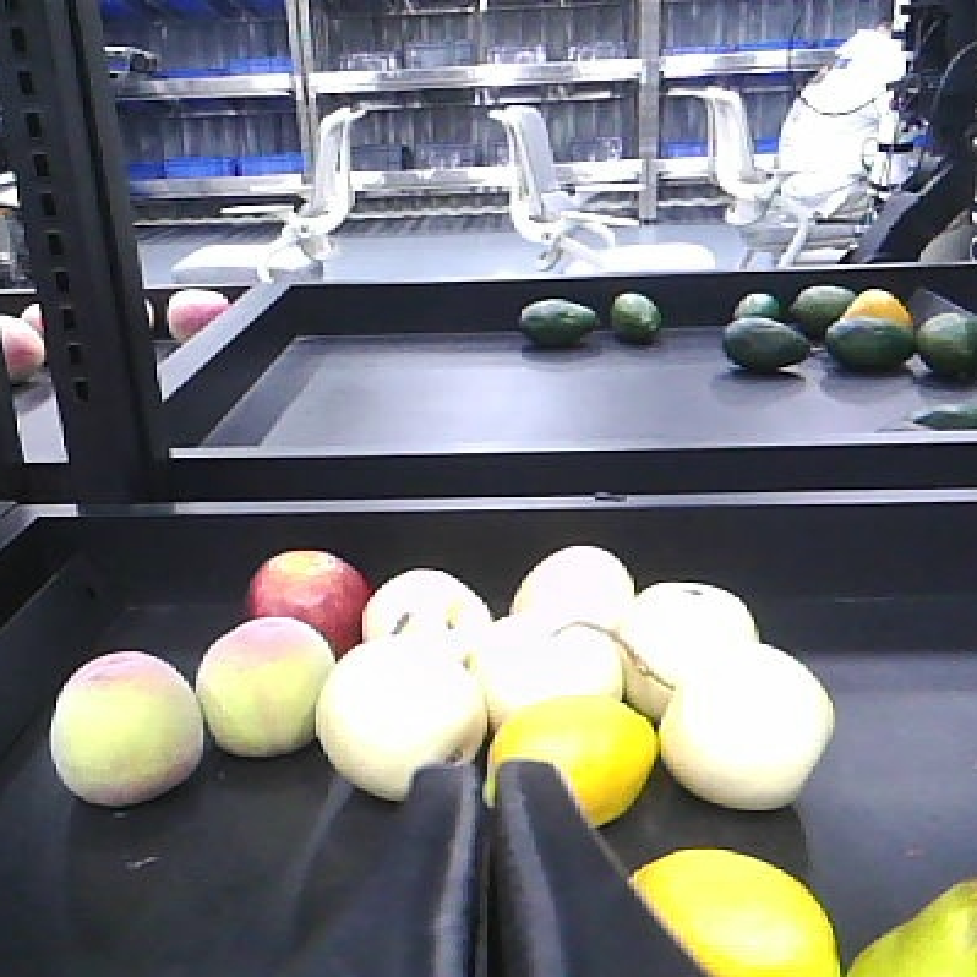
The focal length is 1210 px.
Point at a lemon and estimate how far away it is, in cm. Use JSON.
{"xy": [574, 748], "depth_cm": 56.4}
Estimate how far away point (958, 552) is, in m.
0.797
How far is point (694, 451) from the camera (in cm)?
89.5
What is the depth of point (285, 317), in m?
1.528
